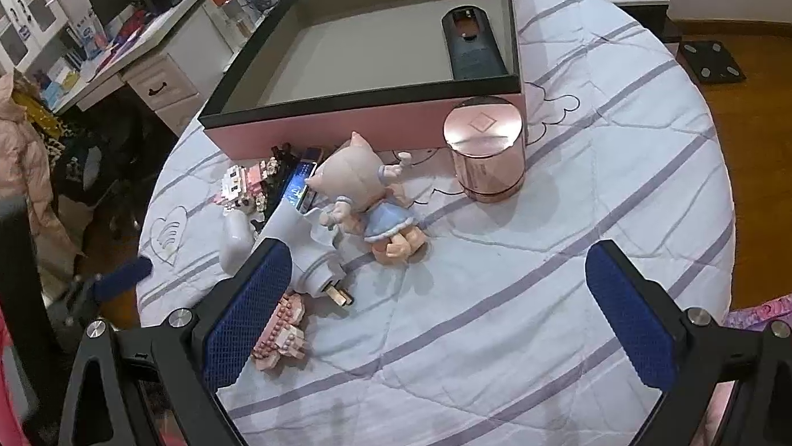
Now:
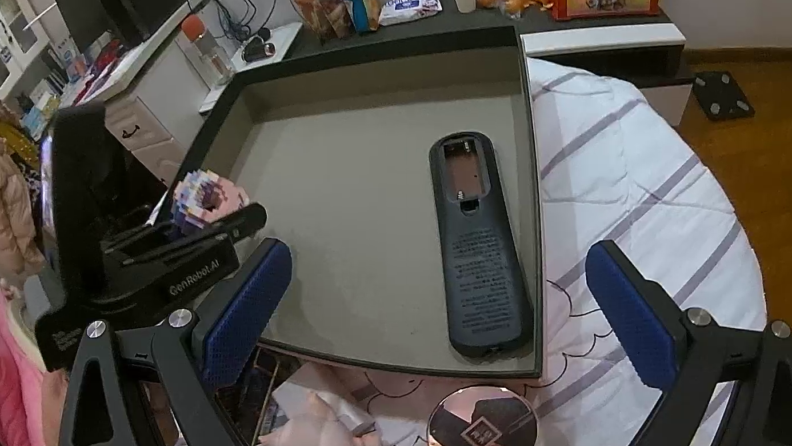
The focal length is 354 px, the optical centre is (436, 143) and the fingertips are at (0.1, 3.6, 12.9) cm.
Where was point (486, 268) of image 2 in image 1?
[482, 66]
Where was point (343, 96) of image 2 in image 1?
[374, 2]
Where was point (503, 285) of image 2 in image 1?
[493, 71]
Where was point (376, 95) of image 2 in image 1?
out of view
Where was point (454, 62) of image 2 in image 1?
out of view
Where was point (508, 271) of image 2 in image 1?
[497, 67]
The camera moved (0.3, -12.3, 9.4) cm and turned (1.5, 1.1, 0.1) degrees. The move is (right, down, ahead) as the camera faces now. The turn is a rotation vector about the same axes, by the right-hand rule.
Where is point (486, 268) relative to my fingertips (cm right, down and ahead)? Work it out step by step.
Same point in image 1: (482, 66)
Lens distortion: small
With the camera's turn undone = (482, 66) rotated by (-1.5, -1.1, -0.1) degrees = (475, 76)
Parallax in y = 76 − 268 = -192 px
Pixels from centre = 76 − 143 = -67 px
Depth = (focal length × move down − pixels from centre × move ahead) ÷ parallax = (354 × (-12.3) − (-67) × 9.4) ÷ (-192) = (-4354.2 − (-629.8)) ÷ (-192) = -3724.4 ÷ (-192) = 19.4 cm
Right of the camera ≈ 2.9 cm
Down from the camera ≈ 7.2 cm
From the fingertips = (right, down, depth) − fingertips = (2.9, 7.2, 19.4) − (0.1, 3.6, 12.9) = (2.8, 3.6, 6.5) cm
If I closed now, would that point be between the fingertips? no
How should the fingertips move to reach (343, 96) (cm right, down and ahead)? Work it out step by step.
Same point in image 1: (374, 2)
Lens distortion: too large to triangulate
Depth ≈ 32.0 cm
Right of the camera ≈ -8.6 cm
Down from the camera ≈ -4.4 cm
From the fingertips = (right, down, depth) − fingertips = (-8.6, -4.4, 32.0) − (0.1, 3.6, 12.9) = (-8.7, -8.0, 19.1) cm
If I closed now, would that point be between the fingertips? no
